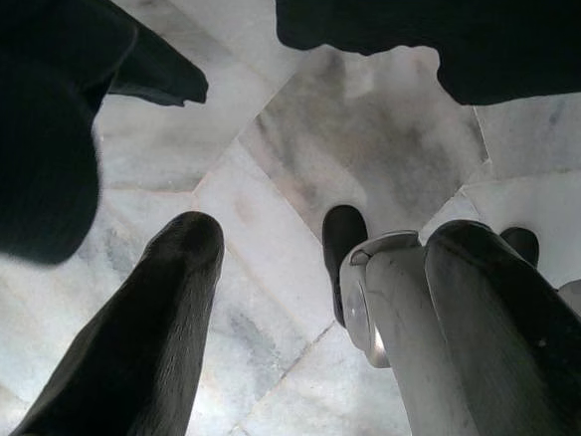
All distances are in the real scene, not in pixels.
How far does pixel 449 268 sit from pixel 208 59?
60.0 cm

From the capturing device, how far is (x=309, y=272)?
0.626 meters

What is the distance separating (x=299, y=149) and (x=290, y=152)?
0.014 meters

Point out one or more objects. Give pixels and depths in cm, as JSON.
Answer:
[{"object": "marble floor", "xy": [363, 131], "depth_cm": 60.7}]

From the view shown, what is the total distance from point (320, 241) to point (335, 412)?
28.1 cm

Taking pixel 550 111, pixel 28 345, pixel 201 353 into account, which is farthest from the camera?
pixel 28 345

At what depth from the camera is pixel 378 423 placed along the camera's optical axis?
0.638 metres

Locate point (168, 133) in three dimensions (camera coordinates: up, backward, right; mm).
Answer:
(130, -623, -188)

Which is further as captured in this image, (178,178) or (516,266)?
(178,178)

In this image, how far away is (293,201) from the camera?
0.621m

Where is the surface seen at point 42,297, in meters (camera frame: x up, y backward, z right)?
(-0.130, -0.655, -0.407)

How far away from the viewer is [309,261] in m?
0.625

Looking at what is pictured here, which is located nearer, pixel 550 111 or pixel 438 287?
pixel 438 287

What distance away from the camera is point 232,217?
0.628 metres

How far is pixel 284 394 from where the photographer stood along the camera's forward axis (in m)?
0.644

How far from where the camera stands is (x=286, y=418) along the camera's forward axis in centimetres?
64.7

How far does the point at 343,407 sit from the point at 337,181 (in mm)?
364

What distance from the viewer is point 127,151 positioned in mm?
629
